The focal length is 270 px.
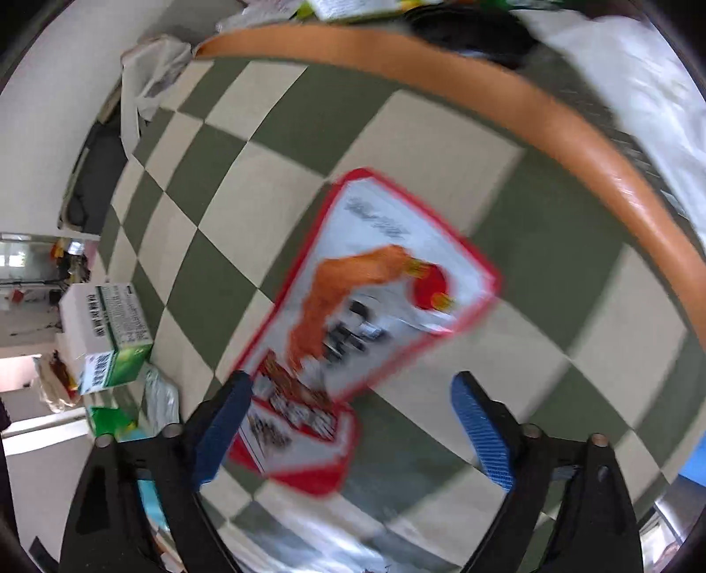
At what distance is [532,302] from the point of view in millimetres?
108

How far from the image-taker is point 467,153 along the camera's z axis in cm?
11.7

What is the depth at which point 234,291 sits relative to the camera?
6.51 inches

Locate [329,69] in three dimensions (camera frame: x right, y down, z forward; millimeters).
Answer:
(-15, -165, 144)

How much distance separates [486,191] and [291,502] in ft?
0.758

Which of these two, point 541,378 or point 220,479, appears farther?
point 220,479

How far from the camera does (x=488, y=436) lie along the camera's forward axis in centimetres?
7.1

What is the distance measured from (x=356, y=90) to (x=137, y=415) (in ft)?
1.278

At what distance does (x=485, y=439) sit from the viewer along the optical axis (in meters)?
0.073

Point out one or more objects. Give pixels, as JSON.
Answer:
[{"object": "red snack wrapper", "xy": [366, 308]}]

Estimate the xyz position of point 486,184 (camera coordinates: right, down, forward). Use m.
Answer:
(0.068, -0.057, 0.115)

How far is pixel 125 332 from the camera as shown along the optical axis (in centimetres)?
18.7

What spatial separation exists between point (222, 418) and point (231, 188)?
155 millimetres

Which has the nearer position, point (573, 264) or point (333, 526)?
point (573, 264)

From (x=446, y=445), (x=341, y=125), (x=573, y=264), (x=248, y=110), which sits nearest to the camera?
(x=573, y=264)

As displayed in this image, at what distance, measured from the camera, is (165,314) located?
19.6 cm

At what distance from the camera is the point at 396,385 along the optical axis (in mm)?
130

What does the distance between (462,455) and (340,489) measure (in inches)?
3.08
